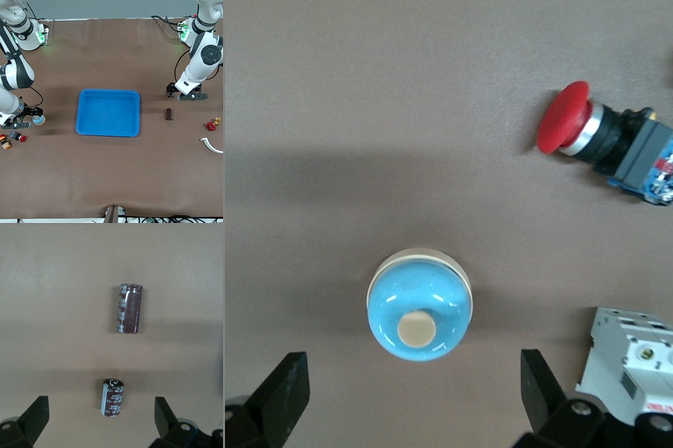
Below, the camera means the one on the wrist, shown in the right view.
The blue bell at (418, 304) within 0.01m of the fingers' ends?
No

